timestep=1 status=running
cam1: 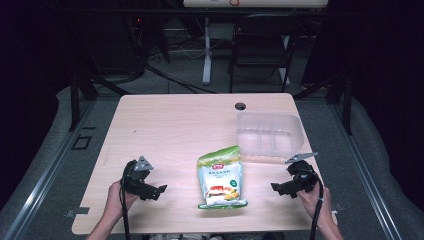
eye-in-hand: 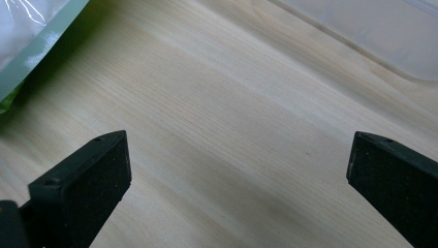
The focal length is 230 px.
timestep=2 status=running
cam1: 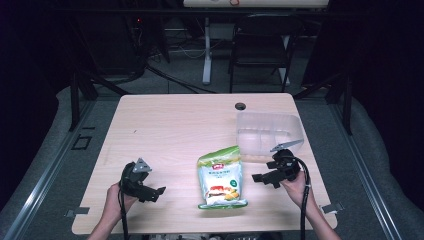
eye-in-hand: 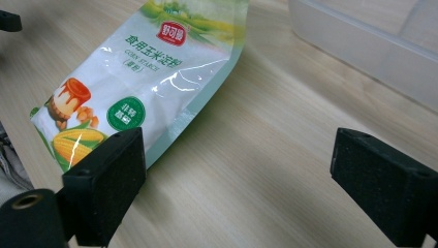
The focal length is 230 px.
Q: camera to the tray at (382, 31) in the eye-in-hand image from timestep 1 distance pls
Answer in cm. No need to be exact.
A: 16
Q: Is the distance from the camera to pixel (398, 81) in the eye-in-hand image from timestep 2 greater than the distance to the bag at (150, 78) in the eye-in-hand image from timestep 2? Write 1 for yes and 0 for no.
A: 0
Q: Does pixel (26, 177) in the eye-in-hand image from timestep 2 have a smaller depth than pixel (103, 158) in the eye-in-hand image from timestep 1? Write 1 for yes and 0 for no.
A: 0
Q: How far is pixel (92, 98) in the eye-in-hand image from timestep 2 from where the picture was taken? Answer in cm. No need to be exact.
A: 17
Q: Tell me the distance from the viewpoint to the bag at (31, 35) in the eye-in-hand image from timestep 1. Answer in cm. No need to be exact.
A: 13
